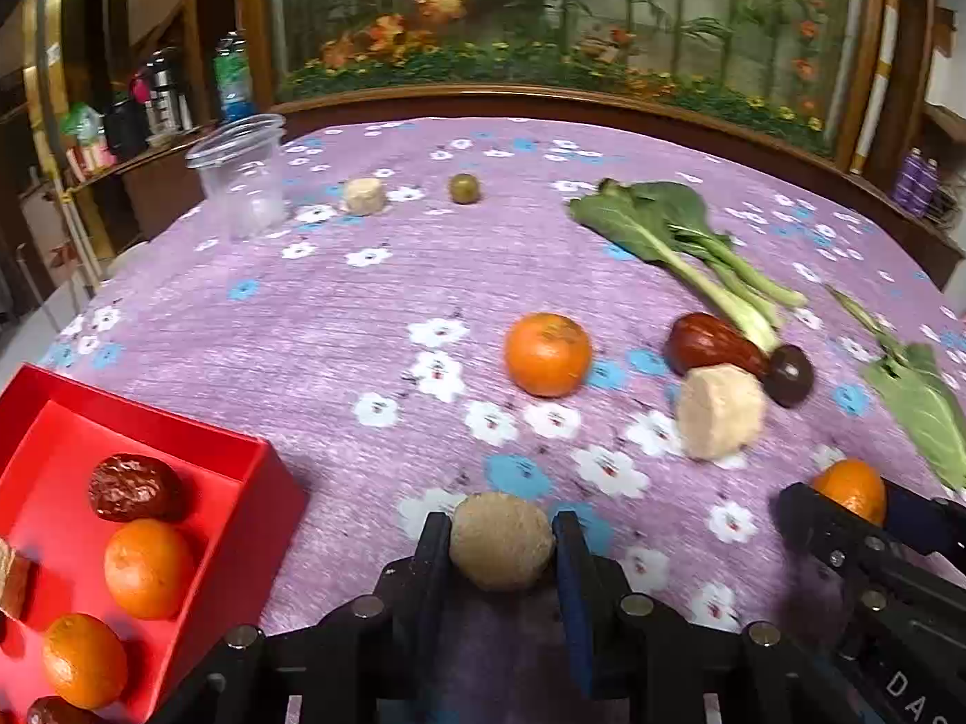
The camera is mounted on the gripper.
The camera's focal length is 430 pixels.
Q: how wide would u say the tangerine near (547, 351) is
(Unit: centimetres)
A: around 3.3 centimetres
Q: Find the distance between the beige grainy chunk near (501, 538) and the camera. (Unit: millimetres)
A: around 109 millimetres
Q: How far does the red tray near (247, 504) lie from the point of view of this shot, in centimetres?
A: around 9.8 centimetres
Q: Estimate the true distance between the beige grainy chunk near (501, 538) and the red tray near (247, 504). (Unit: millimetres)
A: around 70 millimetres
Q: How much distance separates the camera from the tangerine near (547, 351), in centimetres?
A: around 15.1 centimetres
